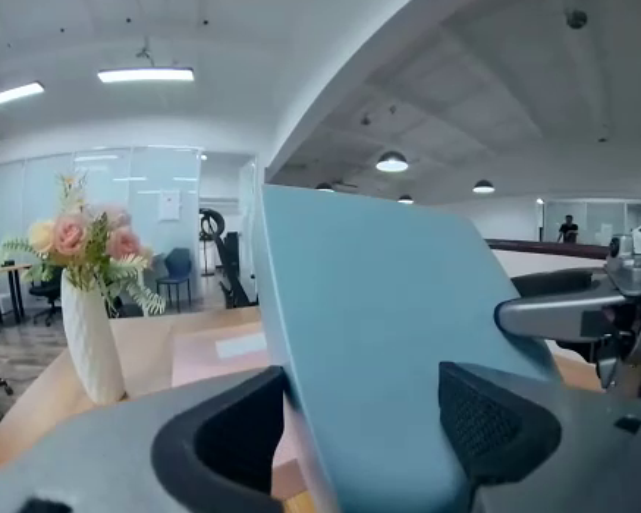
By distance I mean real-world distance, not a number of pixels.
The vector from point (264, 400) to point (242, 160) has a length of 441.2 centimetres.
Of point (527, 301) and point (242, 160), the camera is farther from point (242, 160).
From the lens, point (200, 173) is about 335.6 centimetres away.
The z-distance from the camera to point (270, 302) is 10.4 centimetres.
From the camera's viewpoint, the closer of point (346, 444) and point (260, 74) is point (346, 444).
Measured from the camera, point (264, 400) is 7.1 centimetres away.
